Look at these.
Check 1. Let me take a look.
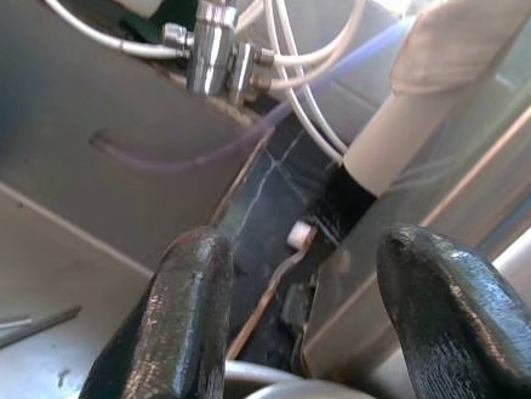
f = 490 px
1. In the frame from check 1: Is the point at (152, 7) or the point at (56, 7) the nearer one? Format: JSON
{"result": "point at (56, 7)"}
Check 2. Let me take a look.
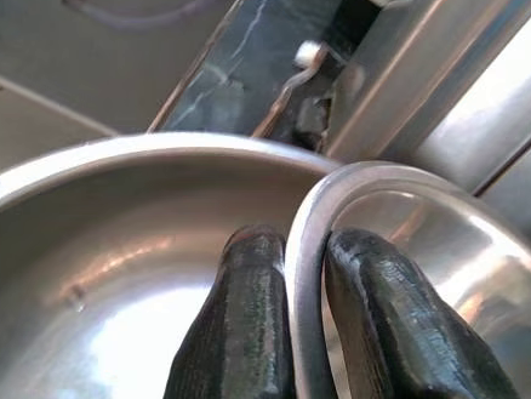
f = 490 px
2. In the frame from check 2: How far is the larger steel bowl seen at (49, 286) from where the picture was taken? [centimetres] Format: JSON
{"result_cm": 11.8}
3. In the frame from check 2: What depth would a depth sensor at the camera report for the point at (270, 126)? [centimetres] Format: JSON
{"result_cm": 22.3}
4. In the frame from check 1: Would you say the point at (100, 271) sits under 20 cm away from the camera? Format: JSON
{"result": false}
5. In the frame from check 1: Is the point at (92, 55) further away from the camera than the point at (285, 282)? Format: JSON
{"result": true}
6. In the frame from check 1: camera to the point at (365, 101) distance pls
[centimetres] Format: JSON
{"result_cm": 45.9}
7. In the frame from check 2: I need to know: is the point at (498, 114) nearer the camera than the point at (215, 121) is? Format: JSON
{"result": true}
